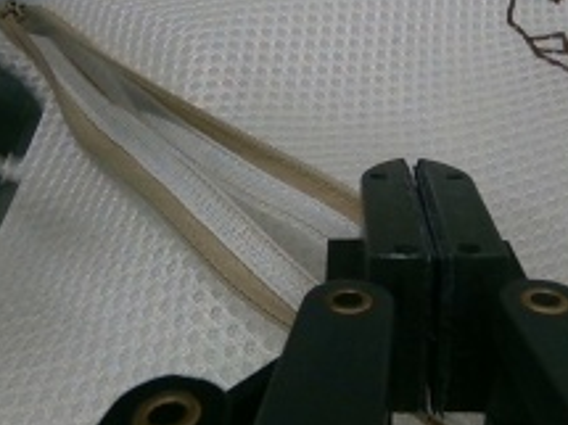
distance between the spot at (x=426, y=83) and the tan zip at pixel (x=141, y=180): 81 mm
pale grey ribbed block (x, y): pale grey ribbed block not found
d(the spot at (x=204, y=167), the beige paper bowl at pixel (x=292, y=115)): can't see any beige paper bowl
